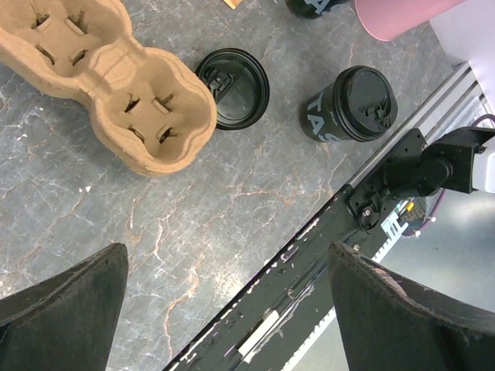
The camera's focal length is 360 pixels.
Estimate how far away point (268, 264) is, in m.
0.478
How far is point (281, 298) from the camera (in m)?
0.481
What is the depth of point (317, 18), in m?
0.520
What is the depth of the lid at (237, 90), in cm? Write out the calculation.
Real size ≈ 9.2 cm
Endpoints: (221, 49), (251, 124)
Apparent size = √((251 - 221)² + (124 - 49)²) = 81 px
Depth = focal length · real size / apparent size = 360 · 9.2 / 81 = 40.9 cm
